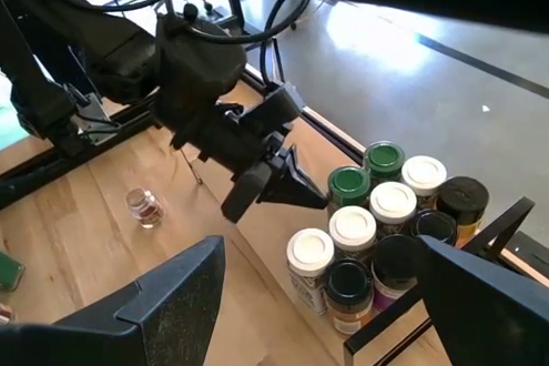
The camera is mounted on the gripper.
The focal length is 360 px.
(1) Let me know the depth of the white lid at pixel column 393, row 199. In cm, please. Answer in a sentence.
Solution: From the viewpoint of this photo, the white lid at pixel column 393, row 199 is 35.7 centimeters away.
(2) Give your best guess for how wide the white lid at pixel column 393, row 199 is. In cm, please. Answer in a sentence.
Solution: The span of the white lid at pixel column 393, row 199 from edge to edge is 4.4 centimeters.
